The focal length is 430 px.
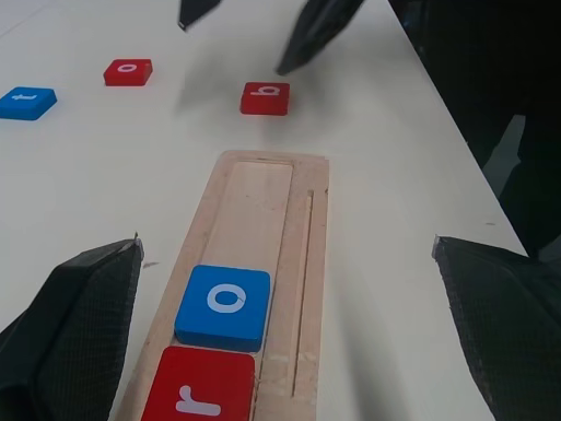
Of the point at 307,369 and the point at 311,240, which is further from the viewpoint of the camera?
the point at 311,240

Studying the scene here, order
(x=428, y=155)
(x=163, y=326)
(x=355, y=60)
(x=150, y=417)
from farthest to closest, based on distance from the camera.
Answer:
(x=355, y=60) > (x=428, y=155) > (x=163, y=326) > (x=150, y=417)

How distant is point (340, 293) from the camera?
0.552 ft

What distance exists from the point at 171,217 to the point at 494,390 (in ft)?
0.50

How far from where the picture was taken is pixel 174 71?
1.068 feet

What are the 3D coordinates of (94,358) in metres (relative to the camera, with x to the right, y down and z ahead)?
(-0.032, 0.025, 0.072)

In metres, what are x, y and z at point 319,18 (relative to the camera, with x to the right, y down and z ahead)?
(0.018, -0.091, 0.205)

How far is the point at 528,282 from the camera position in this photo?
0.240 ft

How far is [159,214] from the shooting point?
7.90 inches

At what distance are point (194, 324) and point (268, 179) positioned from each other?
0.09 m

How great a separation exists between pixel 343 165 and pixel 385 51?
0.17 m

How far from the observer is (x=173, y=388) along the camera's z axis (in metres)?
0.12

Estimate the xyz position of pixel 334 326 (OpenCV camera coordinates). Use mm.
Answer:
(19, 42, 157)

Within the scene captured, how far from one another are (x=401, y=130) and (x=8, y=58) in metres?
0.33

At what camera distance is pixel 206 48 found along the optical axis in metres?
0.36

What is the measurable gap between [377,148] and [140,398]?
0.18 meters

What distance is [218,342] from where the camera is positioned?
0.448ft

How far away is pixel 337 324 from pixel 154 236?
0.289 feet

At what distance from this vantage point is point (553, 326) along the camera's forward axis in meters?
0.07

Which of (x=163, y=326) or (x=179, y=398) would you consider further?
(x=163, y=326)

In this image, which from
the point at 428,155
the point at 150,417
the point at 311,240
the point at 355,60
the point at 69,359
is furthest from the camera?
the point at 355,60

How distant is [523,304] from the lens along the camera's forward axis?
7.2cm

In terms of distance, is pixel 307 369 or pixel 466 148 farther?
pixel 466 148
